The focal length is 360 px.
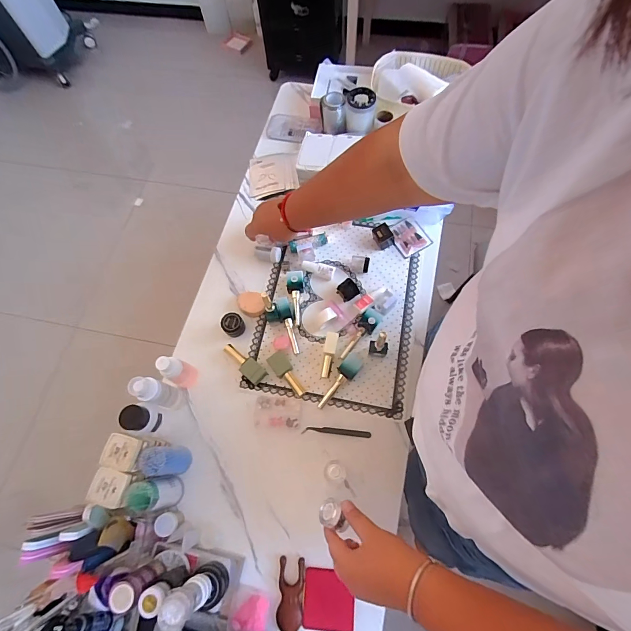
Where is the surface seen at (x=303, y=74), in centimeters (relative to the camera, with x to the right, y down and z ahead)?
(-6.6, -133.6, 199.2)

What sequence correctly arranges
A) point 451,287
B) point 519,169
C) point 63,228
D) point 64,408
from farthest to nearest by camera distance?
point 63,228 → point 64,408 → point 451,287 → point 519,169

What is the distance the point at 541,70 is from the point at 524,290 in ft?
0.48

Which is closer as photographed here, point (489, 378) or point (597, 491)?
point (597, 491)

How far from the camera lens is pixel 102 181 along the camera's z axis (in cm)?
178.6

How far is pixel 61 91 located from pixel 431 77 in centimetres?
218.2

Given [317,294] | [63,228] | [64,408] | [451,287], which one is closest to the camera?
[317,294]

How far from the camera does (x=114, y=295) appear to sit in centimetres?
197.2

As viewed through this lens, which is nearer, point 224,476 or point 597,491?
point 597,491

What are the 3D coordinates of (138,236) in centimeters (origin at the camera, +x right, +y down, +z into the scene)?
(-91.9, -41.1, 186.0)

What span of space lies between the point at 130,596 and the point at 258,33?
8.190ft

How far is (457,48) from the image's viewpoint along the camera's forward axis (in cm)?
167.5

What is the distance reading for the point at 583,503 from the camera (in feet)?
0.63

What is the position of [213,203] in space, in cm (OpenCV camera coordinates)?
(-52.7, -57.7, 184.7)

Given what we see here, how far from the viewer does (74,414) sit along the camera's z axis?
163.3 centimetres

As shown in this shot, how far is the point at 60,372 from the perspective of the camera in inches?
65.70

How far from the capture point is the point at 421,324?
2.169 ft

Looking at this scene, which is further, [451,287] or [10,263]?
[10,263]

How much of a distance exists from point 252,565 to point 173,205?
170.2cm

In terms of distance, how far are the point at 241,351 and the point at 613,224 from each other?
1.853ft

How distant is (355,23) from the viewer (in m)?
1.60

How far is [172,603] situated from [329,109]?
0.86 metres

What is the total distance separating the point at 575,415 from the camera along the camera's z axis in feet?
0.66
